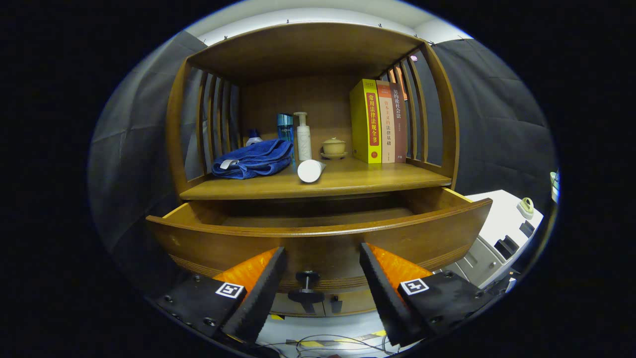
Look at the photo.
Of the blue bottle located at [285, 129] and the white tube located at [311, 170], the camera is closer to the white tube.
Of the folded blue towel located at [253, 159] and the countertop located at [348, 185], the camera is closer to the countertop.
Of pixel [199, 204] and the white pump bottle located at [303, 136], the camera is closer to pixel [199, 204].
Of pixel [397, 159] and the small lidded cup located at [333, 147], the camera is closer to pixel [397, 159].
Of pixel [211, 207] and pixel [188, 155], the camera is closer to pixel [211, 207].
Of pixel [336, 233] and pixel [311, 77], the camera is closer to pixel [336, 233].
